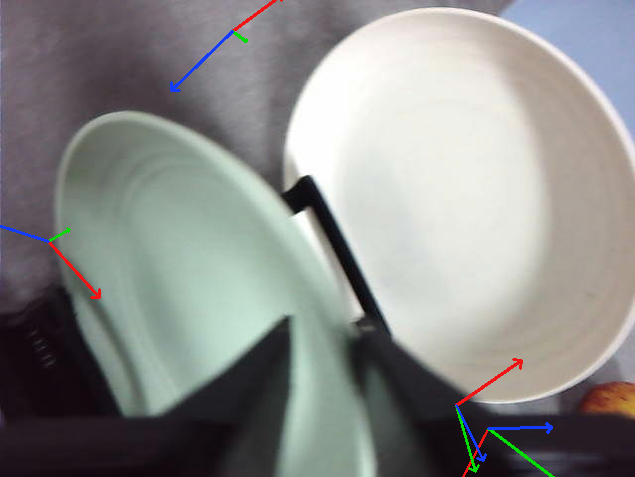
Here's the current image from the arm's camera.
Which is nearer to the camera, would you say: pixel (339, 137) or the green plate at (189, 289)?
The green plate at (189, 289)
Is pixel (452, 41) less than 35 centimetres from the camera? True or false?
True
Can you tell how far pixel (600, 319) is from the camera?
Approximately 19.0 centimetres
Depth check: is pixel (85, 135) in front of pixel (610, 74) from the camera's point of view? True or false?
True
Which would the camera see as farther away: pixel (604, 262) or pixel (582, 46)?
Pixel (582, 46)
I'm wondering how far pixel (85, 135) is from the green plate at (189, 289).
Approximately 8.5 centimetres
